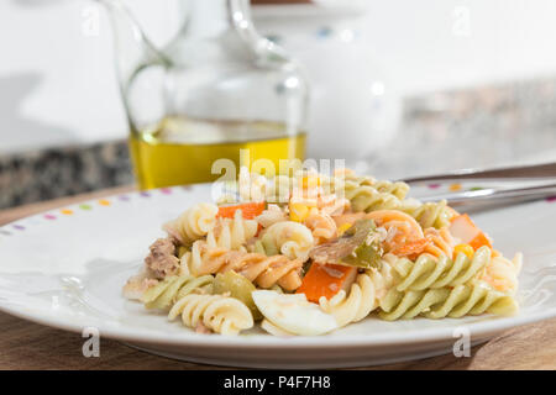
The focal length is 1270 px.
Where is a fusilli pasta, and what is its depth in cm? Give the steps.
Location: (446, 303)
Opposite edges: (381, 305), (513, 299)
Apparent size = √((513 − 381)² + (305 − 299)²) = 132 px
Physical size ≈ 4.0 cm
Distance = focal length × physical size ÷ apparent size = 1270 × 4.0 ÷ 132 = 38.5 cm
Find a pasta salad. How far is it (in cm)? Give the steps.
Location: (320, 259)
Opposite edges: (146, 259), (520, 256)
Apparent size = √((520 − 146)² + (259 − 256)²) = 374 px
Physical size ≈ 11.8 cm
Distance = focal length × physical size ÷ apparent size = 1270 × 11.8 ÷ 374 = 40.1 cm
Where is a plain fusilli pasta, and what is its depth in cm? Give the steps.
Location: (245, 266)
Opposite edges: (184, 254), (300, 277)
Apparent size = √((300 − 184)² + (277 − 254)²) = 118 px
Physical size ≈ 3.7 cm
Distance = focal length × physical size ÷ apparent size = 1270 × 3.7 ÷ 118 = 39.8 cm
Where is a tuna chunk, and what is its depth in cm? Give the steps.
Location: (162, 258)
Opposite edges: (160, 278), (164, 238)
Apparent size = √((164 − 160)² + (278 − 238)²) = 40 px
Physical size ≈ 1.3 cm
Distance = focal length × physical size ÷ apparent size = 1270 × 1.3 ÷ 40 = 41.3 cm
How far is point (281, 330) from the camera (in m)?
0.37
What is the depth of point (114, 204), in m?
0.50
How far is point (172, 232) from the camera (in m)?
0.43
